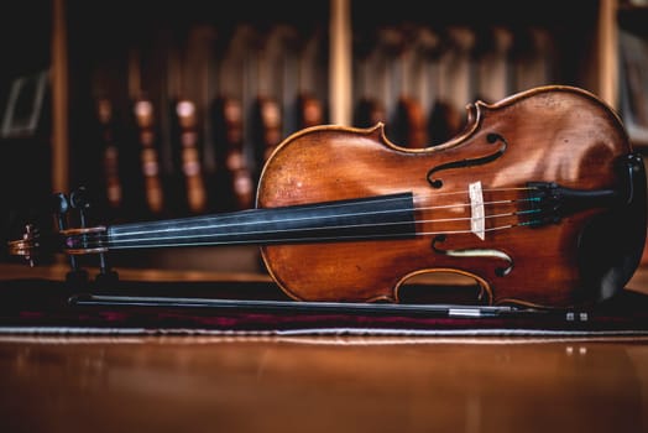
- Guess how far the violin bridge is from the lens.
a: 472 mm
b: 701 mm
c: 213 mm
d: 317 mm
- a
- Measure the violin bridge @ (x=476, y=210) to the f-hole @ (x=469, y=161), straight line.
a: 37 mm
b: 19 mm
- a
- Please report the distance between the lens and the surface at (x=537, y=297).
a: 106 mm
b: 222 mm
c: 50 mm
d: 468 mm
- d
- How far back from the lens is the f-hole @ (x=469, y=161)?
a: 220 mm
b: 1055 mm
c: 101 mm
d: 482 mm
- d
